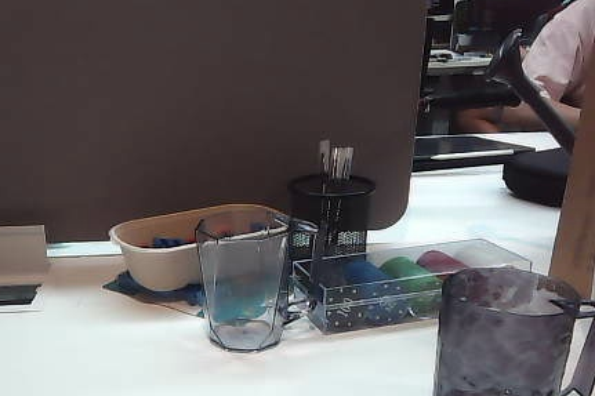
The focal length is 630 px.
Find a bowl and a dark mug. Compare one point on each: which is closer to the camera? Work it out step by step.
Bowl: pixel (173, 249), depth ≈ 58.3 cm
Dark mug: pixel (501, 359), depth ≈ 36.9 cm
Compare the depths: 36.9 < 58.3
Closer to the camera: dark mug
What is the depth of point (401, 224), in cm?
83.7
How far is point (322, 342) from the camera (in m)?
0.534
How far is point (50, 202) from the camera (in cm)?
71.4
